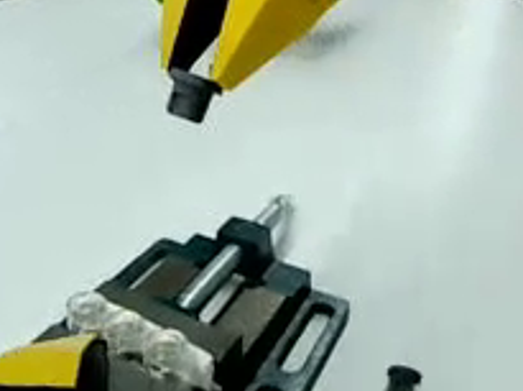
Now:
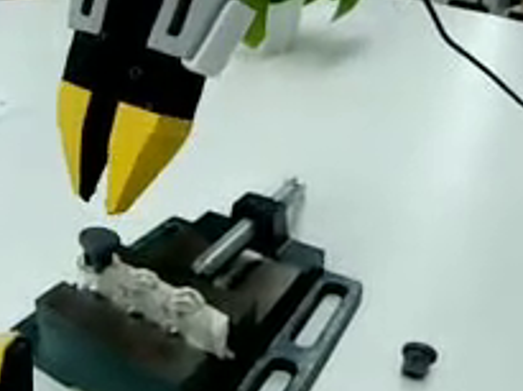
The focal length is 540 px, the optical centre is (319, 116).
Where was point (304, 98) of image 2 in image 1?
[294, 97]
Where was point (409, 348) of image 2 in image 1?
[393, 371]
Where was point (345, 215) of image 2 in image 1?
[334, 224]
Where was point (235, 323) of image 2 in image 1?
[220, 359]
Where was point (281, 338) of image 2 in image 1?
[269, 364]
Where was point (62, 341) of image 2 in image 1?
hidden
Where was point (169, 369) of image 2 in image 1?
out of view
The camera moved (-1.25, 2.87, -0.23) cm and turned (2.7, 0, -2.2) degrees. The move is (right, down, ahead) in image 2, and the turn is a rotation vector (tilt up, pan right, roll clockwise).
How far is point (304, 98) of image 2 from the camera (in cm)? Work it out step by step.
Same point in image 1: (294, 97)
Lens distortion: small
Without the rotation = (294, 97) rotated by (-2.7, 0, 2.2) degrees = (294, 122)
Parallax in y = 122 - 98 = 24 px
Pixels from centre = 122 - 116 = 6 px
Depth = (focal length · move down - pixels from centre · move ahead) / parallax = (540 · 2.87 - 6 · (-0.23)) / 24 = (1549.8 - (-1.38)) / 24 = 1551.18 / 24 = 64.6 cm
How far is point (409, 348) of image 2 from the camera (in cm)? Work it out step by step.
Same point in image 1: (393, 371)
Lens distortion: too large to triangulate
Estimated depth ≈ 25.0 cm
